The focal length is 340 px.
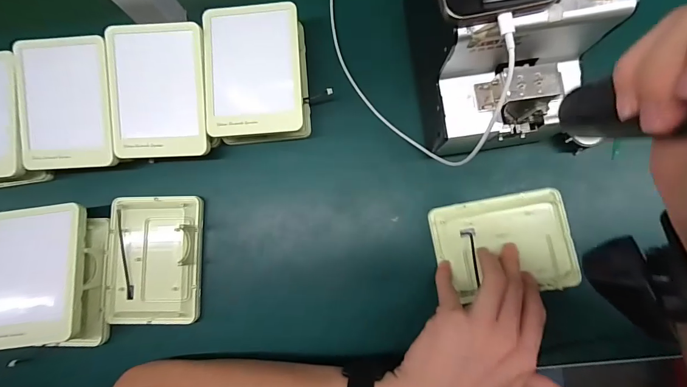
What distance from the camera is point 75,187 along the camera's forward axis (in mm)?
377

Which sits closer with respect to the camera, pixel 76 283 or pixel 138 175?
pixel 76 283

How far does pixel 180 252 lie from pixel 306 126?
0.623ft

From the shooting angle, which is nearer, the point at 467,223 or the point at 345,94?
the point at 467,223

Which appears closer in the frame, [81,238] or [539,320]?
[539,320]

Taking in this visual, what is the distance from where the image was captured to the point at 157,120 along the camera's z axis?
1.312 feet

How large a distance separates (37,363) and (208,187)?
0.302 metres

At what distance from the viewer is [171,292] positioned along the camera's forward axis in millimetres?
351

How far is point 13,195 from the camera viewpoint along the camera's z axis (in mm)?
371

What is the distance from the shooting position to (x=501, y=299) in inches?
11.33

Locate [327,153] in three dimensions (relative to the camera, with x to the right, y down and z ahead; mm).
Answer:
(-18, -45, 387)

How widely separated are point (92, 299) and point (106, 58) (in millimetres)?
251

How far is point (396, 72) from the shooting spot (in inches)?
15.59

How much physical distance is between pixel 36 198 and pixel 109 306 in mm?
140

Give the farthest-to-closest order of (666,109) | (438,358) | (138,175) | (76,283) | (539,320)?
(138,175) → (76,283) → (539,320) → (438,358) → (666,109)

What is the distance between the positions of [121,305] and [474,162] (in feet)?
1.349

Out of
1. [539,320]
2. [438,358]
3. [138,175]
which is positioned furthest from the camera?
[138,175]

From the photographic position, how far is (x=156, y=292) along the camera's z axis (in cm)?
35.6

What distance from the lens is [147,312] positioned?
360 millimetres

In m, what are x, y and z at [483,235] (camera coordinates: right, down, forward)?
(0.145, 0.043, 0.351)

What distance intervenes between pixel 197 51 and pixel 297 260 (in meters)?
0.242

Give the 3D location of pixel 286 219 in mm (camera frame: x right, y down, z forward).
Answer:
(-63, 29, 373)

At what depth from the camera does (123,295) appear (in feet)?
1.172
